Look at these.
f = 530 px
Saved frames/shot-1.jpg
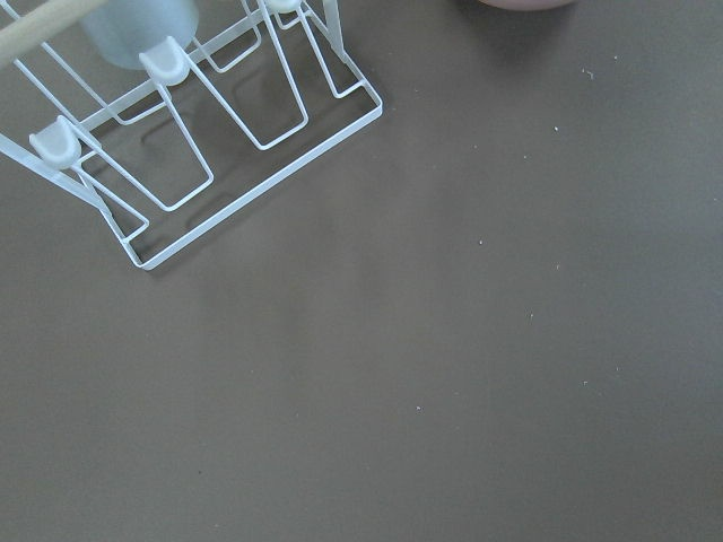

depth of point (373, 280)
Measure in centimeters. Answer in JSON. {"answer_cm": 39.7}
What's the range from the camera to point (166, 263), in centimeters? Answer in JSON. {"answer_cm": 40.6}
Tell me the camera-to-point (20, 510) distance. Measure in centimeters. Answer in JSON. {"answer_cm": 37.8}
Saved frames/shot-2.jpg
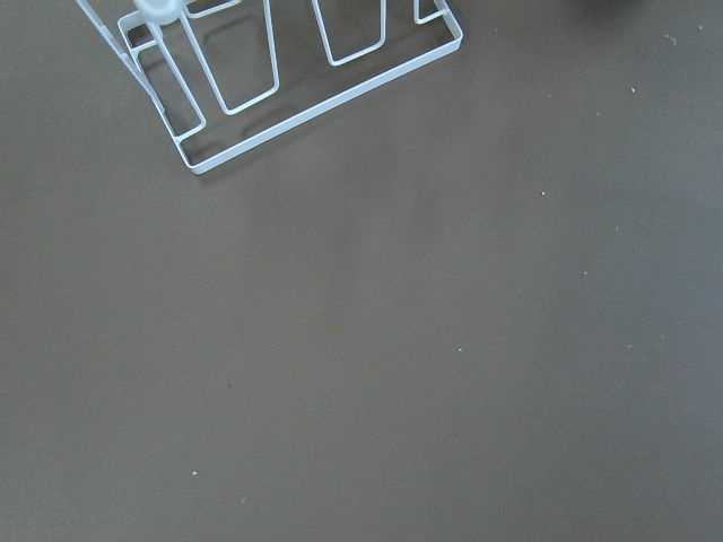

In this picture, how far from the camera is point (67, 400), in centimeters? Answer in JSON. {"answer_cm": 36.4}
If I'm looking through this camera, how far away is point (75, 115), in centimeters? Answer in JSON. {"answer_cm": 39.2}
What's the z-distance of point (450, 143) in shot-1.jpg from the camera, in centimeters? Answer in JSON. {"answer_cm": 41.4}
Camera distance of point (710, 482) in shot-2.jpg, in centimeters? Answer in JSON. {"answer_cm": 36.5}
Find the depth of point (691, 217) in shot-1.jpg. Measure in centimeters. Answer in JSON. {"answer_cm": 39.7}
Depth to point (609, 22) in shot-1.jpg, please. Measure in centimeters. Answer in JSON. {"answer_cm": 42.7}
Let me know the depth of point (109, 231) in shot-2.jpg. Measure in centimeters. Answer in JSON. {"answer_cm": 38.0}
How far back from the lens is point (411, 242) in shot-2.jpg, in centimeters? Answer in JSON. {"answer_cm": 38.4}
